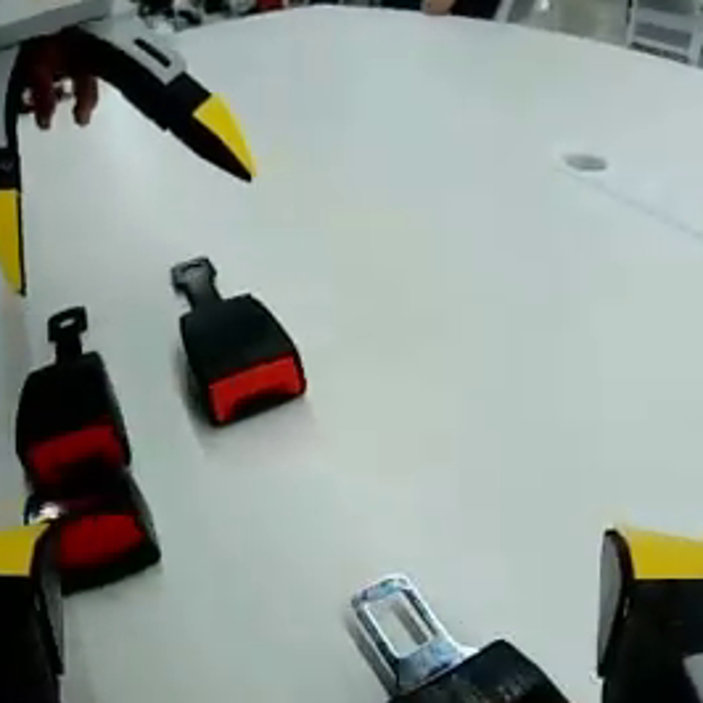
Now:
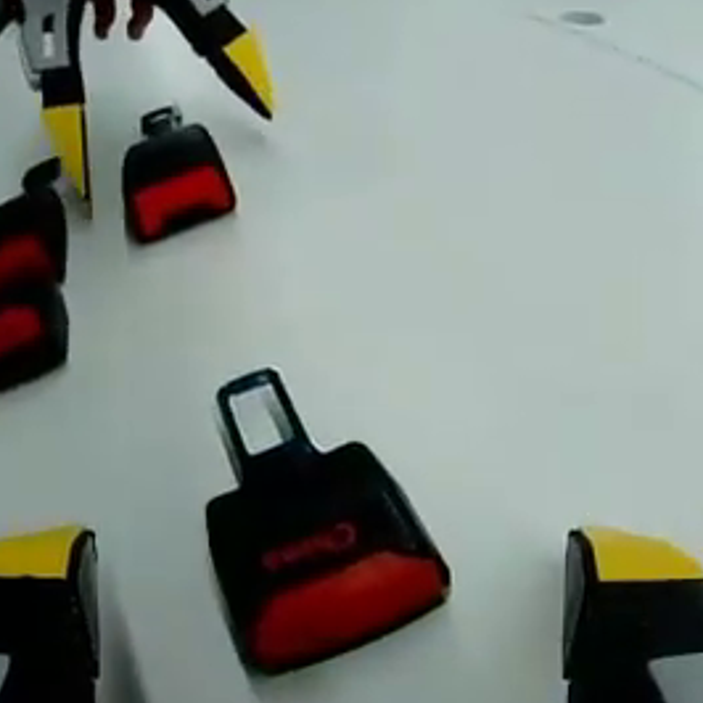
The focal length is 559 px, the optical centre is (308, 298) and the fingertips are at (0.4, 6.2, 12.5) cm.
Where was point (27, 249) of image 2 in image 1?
[97, 436]
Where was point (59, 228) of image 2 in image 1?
[104, 395]
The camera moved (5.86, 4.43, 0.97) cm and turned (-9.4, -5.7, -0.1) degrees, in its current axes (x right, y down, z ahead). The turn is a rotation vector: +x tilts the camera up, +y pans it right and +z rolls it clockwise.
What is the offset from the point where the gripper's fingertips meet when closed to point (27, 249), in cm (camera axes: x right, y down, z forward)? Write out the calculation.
Match in image 1: (97, 436)
Lens distortion: too large to triangulate
Depth ≈ 23.4 cm
Right of the camera ≈ -13.0 cm
Down from the camera ≈ -2.2 cm
Offset = (right, down, depth) − fingertips = (-13.0, -2.2, 23.4) − (0.4, 6.2, 12.5) = (-13.4, -8.4, 10.9) cm
Would the fingertips close on that exact spot? no
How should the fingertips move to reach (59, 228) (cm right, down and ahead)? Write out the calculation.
Match in image 1: (104, 395)
Lens distortion: too large to triangulate
Depth ≈ 26.7 cm
Right of the camera ≈ -12.9 cm
Down from the camera ≈ -3.6 cm
Offset = (right, down, depth) − fingertips = (-12.9, -3.6, 26.7) − (0.4, 6.2, 12.5) = (-13.3, -9.8, 14.2) cm
Would the fingertips close on that exact spot? no
